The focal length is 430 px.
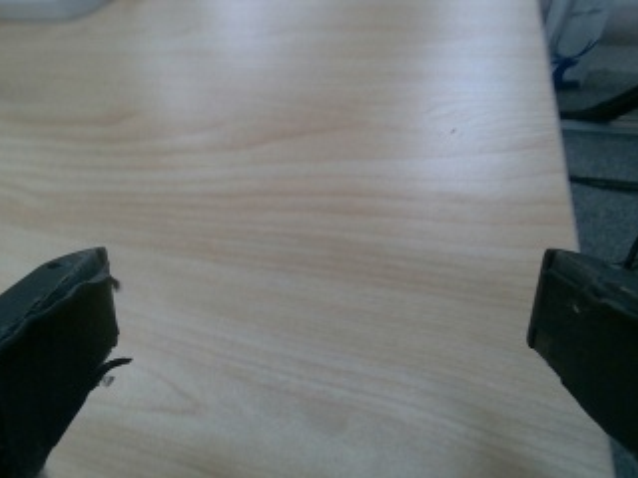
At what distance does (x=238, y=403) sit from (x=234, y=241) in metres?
0.060

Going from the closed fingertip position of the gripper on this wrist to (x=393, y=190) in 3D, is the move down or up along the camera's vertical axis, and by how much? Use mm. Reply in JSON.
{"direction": "up", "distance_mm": 27}

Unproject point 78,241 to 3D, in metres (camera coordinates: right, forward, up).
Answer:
(-0.093, 0.161, -0.001)

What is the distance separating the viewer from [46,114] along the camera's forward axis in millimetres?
228

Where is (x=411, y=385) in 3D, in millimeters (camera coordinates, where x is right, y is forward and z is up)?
(25, 119, -40)

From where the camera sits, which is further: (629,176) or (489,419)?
(629,176)

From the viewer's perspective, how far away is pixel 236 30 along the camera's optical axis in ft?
0.912

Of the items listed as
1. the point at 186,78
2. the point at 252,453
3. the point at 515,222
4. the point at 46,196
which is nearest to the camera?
the point at 252,453

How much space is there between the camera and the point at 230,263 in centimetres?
15.0

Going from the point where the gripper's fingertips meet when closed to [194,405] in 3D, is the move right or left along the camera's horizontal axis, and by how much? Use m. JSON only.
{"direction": "left", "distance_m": 0.035}

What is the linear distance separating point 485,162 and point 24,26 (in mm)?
349

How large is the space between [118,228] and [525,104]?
0.602ft

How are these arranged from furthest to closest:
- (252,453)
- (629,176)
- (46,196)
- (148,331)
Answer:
(629,176)
(46,196)
(148,331)
(252,453)

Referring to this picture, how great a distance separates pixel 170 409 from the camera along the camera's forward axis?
4.60 inches

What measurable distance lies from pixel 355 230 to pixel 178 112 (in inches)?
4.81

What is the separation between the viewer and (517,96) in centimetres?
20.6

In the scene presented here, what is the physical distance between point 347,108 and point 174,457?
163 mm

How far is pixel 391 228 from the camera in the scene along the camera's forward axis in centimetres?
15.6

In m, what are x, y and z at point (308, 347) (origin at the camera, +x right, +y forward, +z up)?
(-0.003, 0.127, -0.032)

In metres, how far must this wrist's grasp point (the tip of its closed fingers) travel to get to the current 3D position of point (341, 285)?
0.030

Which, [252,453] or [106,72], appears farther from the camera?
[106,72]

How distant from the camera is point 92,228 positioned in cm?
16.6

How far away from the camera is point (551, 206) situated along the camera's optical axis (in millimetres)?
159

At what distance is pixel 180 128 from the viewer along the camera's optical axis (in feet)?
0.681

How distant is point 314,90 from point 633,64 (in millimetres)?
1340

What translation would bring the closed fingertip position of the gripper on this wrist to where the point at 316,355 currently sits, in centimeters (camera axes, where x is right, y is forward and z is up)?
(-0.1, 1.3, -2.5)

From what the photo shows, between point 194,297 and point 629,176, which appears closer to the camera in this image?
point 194,297
